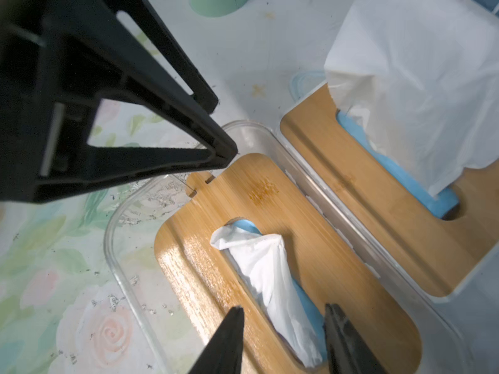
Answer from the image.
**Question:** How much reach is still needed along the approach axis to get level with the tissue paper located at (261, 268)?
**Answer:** 1.6 inches

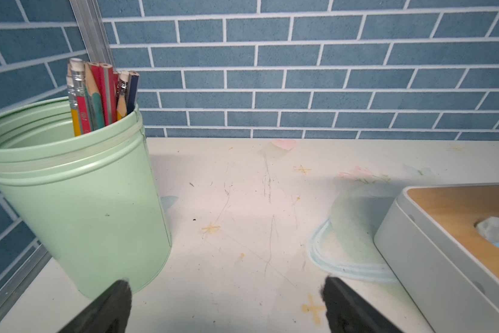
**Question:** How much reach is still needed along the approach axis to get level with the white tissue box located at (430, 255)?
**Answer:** 2.3 inches

